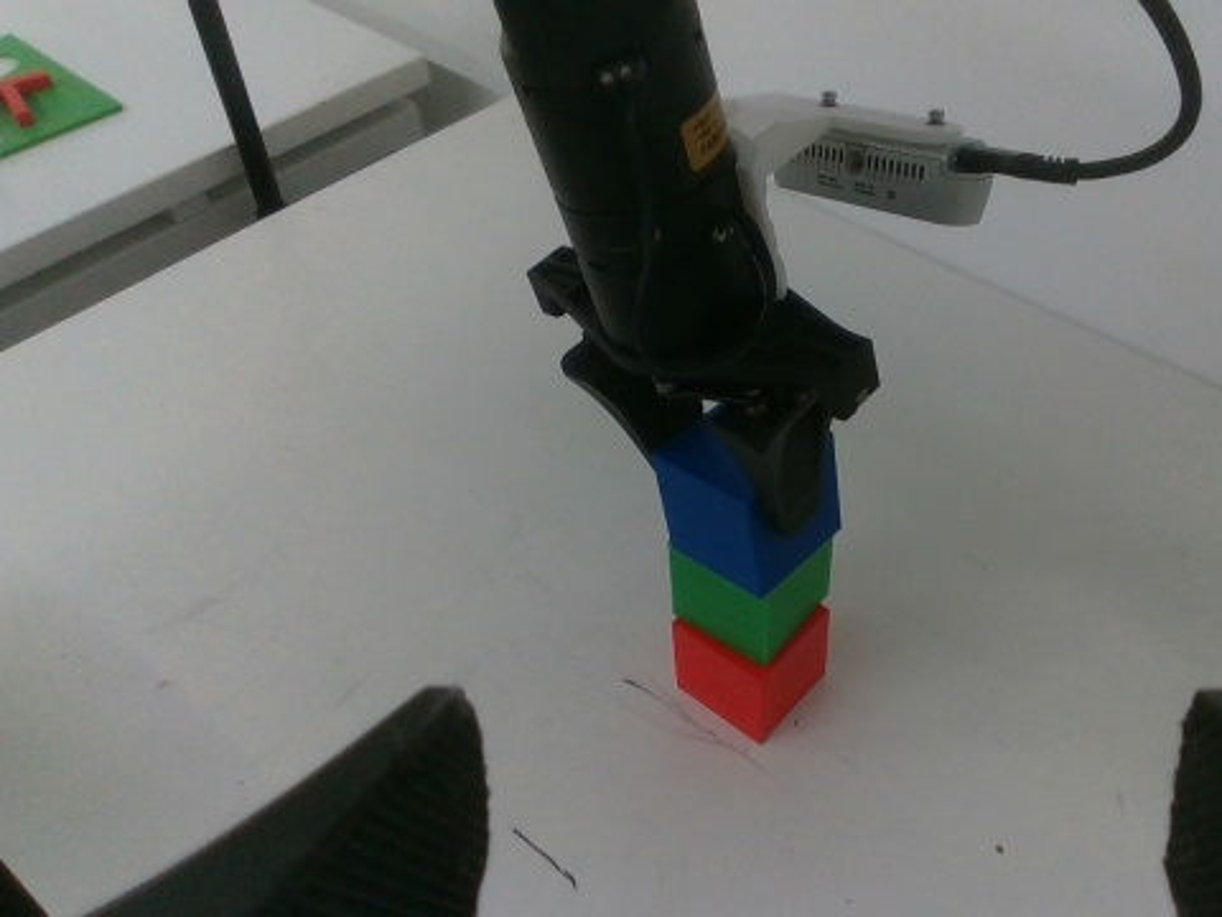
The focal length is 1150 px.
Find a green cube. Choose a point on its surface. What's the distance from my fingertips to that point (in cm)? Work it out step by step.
Where the fingertips would meet: at (827, 774), depth ≈ 11.9 cm
Green cube: at (749, 622), depth ≈ 45.8 cm
Ahead = object depth - fingertip depth = 45.8 - 11.9 = 33.9 cm
Right of the fingertips ≈ -1.0 cm
Down from the fingertips ≈ 3.1 cm
Straight-line distance = sqrt(ahead^2 + right^2 + down^2) = sqrt(33.9^2 + (-1.0)^2 + 3.1^2) = 34.1 cm
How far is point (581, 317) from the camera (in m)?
0.380
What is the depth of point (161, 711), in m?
0.522
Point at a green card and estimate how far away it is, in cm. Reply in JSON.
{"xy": [70, 103], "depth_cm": 87.3}
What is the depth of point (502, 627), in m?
0.558
